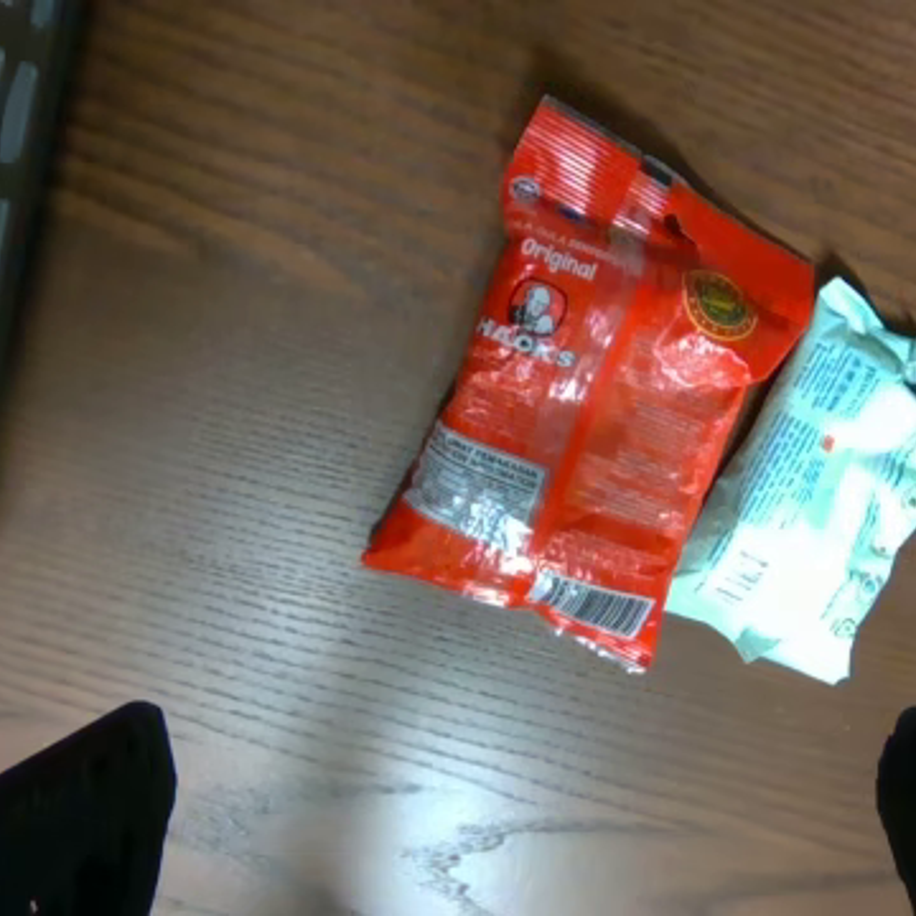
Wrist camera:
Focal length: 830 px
Quick one: fingertip distance to the pale green packet at (861,446)? Reply in plain English.
Roughly 23 cm.

Still short of the red snack bag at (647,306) after the jaws advance 39 cm straight ahead? Write 1 for yes and 0 for no.
0

For the red snack bag, what's the left/right correction for the gripper? Reply in plain English.
Maybe 4 cm right.

